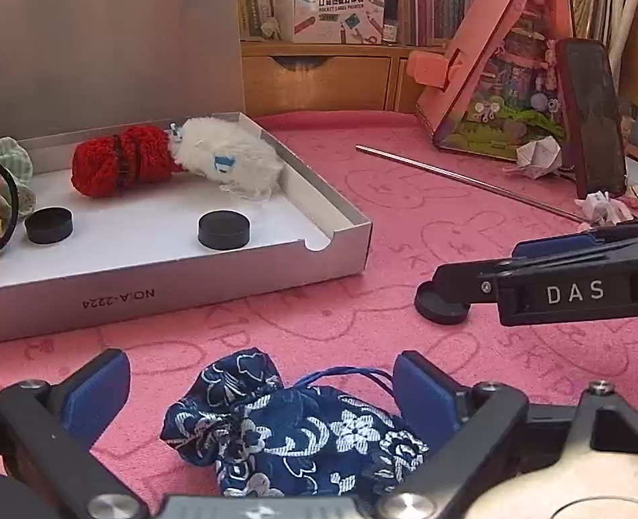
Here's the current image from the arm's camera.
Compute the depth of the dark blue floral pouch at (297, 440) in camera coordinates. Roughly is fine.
It's 157mm away.
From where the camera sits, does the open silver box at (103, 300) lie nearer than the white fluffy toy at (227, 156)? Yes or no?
yes
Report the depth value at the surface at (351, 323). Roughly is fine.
Looks like 265mm.
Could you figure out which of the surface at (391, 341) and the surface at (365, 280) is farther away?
the surface at (365, 280)
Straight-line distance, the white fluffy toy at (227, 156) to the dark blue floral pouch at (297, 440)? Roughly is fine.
Straight line: 240mm.
